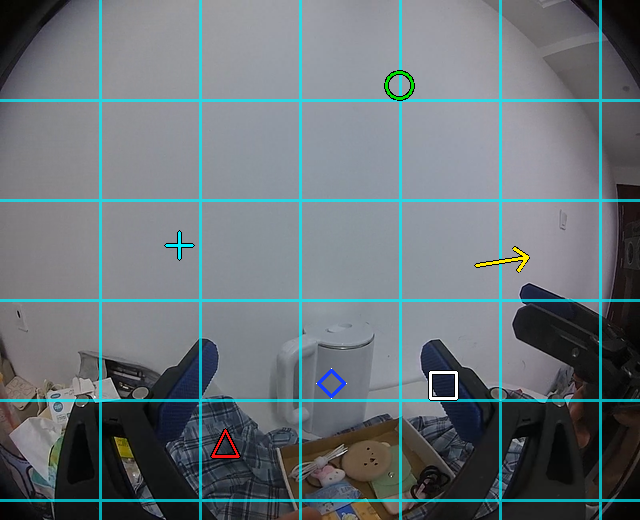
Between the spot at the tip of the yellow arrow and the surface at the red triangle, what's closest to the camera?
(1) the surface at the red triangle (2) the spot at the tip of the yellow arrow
(1)
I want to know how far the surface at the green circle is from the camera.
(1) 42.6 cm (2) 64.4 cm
(1)
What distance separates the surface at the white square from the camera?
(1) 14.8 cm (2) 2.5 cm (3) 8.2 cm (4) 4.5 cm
(3)
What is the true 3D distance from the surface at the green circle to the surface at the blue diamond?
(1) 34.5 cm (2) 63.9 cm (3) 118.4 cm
(2)
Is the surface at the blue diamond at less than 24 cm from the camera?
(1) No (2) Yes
(1)
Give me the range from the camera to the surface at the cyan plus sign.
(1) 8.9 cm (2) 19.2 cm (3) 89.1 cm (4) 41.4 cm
(4)
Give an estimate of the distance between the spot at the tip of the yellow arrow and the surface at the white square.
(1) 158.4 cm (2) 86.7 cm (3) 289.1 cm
(2)
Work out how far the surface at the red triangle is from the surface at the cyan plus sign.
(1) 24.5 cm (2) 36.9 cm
(2)
